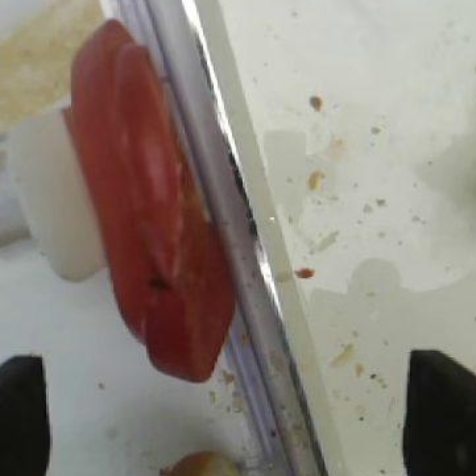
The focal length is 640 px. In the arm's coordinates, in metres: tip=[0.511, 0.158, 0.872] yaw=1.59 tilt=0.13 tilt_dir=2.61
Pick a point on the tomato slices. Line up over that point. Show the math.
Tomato slices: pixel (153, 269)
Spot straight below the gripper: (212, 311)
Gap right in the picture ≈ -0.015 m
Gap up in the picture ≈ 0.016 m
Picture right, in the arm's axes = (cos(yaw), sin(yaw)) = (cos(1.59), sin(1.59)) = (-0.019, 1.000)
Picture up, in the arm's axes = (-sin(yaw), cos(yaw)) = (-1.000, -0.019)
Move = gap right × picture right + gap up × picture up = -0.015 × (-0.019, 1.000) + 0.016 × (-1.000, -0.019) = (-0.016, -0.015) m
New position = tip + move = (0.511, 0.158) + (-0.016, -0.015) = (0.495, 0.143) m
Distance to move = √((-0.016)² + (-0.015)²) = 0.022 m
Lined up before moving (within 0.02 m)? 0.022 ≥ 0.02, so no
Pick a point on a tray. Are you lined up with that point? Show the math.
Tray: pixel (256, 274)
Spot straight below the gripper: (212, 311)
Gap right in the picture ≈ 0.017 m
Gap up in the picture ≈ -0.003 m
Picture right, in the arm's axes = (cos(yaw), sin(yaw)) = (cos(1.59), sin(1.59)) = (-0.019, 1.000)
Picture up, in the arm's axes = (-sin(yaw), cos(yaw)) = (-1.000, -0.019)
Move = gap right × picture right + gap up × picture up = 0.017 × (-0.019, 1.000) + (-0.003) × (-1.000, -0.019) = (0.003, 0.017) m
New position = tip + move = (0.511, 0.158) + (0.003, 0.017) = (0.514, 0.175) m
Distance to move = √(0.003² + 0.017²) = 0.017 m
Lined up (within 0.02 m)? 0.017 < 0.02, so yes
